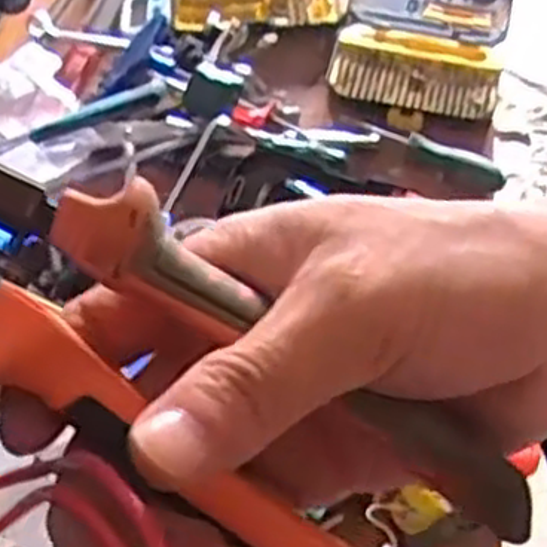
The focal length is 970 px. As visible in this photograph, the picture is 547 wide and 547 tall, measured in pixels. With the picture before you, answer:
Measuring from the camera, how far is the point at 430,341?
0.205m

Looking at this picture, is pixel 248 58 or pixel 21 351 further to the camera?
pixel 248 58

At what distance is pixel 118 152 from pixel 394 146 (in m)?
0.297

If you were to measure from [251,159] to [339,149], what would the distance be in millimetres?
95

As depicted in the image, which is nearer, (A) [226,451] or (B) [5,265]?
(A) [226,451]

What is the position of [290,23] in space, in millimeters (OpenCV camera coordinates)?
(21, -292, 1142)

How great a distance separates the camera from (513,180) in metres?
2.027

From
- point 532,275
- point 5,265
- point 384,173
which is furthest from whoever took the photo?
point 384,173

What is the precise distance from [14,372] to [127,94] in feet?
2.896

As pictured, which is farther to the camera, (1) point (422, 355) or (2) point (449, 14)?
(2) point (449, 14)

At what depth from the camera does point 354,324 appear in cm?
19.9

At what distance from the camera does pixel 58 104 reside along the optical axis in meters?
1.080

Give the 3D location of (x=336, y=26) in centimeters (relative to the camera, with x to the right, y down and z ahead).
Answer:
(7.6, -29.2, 115.6)

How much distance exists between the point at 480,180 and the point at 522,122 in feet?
3.776

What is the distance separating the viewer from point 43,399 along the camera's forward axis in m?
0.216

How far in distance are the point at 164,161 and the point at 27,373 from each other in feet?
2.782

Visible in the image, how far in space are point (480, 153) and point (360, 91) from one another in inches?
6.20

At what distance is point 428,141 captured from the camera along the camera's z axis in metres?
1.051

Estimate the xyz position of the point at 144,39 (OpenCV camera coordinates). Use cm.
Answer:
(-14.6, -26.7, 112.4)

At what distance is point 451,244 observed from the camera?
0.686 ft

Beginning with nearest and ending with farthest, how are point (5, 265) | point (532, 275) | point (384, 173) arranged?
point (532, 275) < point (5, 265) < point (384, 173)

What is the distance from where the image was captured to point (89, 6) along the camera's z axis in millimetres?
1215

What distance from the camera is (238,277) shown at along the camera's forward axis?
0.737 feet
